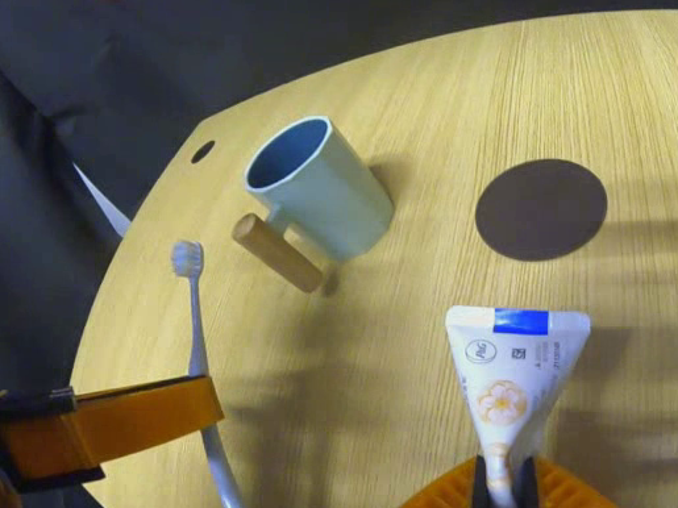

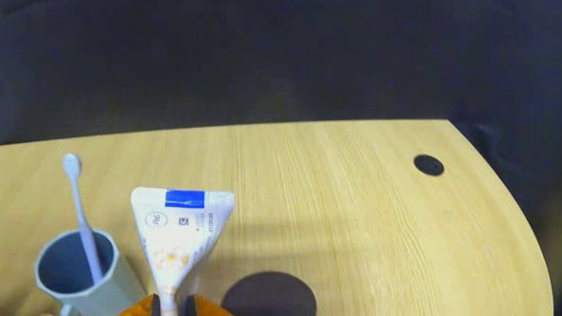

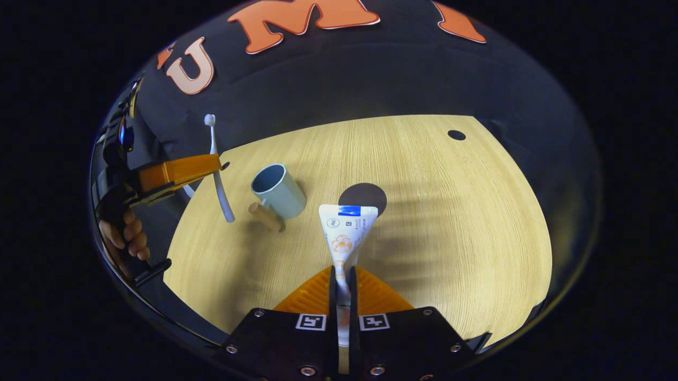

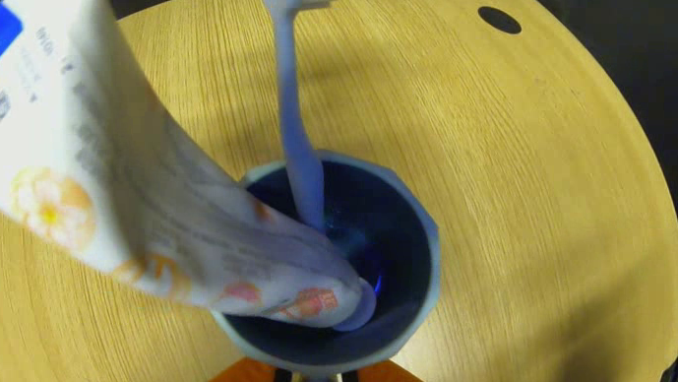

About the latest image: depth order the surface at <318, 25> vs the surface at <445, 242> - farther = The surface at <318, 25>
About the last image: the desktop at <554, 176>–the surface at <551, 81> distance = 13.1 cm
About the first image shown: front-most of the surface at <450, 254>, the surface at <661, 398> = The surface at <661, 398>
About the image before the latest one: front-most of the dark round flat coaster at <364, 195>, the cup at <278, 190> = The cup
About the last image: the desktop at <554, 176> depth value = 22.8 cm
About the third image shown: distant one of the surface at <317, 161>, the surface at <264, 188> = The surface at <317, 161>
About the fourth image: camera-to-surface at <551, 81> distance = 26.3 cm
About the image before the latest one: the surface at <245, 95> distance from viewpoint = 41.8 cm
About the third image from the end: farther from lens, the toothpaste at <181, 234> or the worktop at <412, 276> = The worktop
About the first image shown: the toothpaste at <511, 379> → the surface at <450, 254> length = 14.8 cm
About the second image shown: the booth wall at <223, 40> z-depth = 39.1 cm
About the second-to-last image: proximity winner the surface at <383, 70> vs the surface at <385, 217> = The surface at <385, 217>
